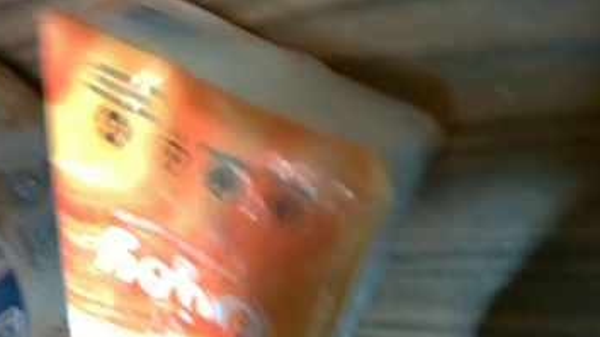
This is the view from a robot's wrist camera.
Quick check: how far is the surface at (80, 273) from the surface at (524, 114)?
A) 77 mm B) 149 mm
A
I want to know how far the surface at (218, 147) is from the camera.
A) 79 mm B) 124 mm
A
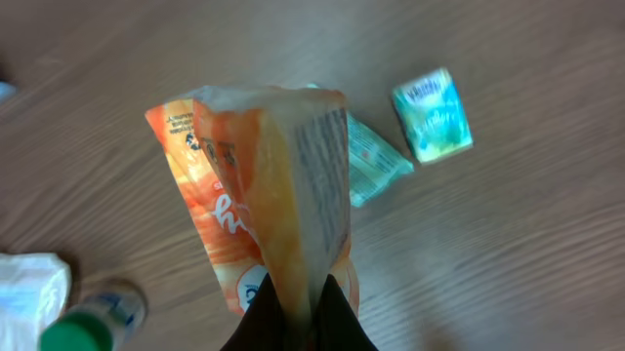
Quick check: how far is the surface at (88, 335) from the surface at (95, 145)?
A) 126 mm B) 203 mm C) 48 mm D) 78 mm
B
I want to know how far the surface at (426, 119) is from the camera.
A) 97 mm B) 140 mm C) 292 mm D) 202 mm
C
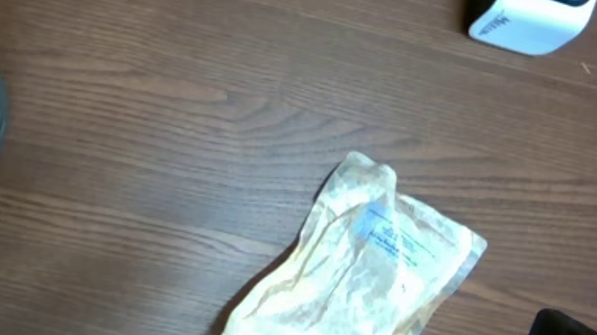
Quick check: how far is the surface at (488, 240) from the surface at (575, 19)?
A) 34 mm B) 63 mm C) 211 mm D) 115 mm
C
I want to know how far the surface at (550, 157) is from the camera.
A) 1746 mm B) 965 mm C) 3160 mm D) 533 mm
D
